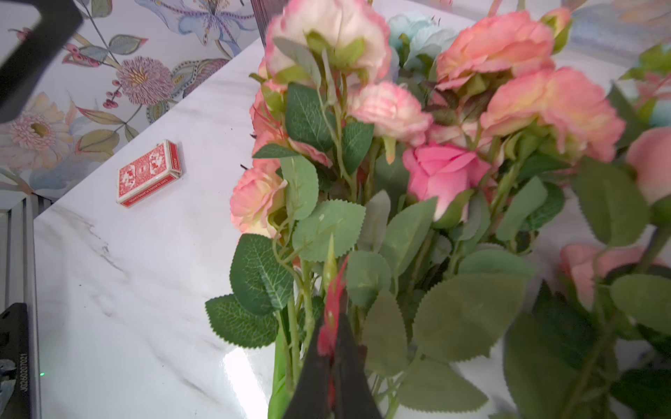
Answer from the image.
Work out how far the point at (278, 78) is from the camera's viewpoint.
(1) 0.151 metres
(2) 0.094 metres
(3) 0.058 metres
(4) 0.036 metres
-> 1
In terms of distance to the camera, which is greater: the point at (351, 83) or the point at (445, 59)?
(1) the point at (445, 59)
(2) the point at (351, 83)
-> 1
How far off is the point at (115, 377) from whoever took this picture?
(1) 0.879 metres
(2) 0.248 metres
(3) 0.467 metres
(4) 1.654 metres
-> 2
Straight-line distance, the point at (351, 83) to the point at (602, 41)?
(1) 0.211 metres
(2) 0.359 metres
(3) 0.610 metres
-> 2
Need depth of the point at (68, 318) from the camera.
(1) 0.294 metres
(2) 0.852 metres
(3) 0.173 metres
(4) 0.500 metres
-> 1
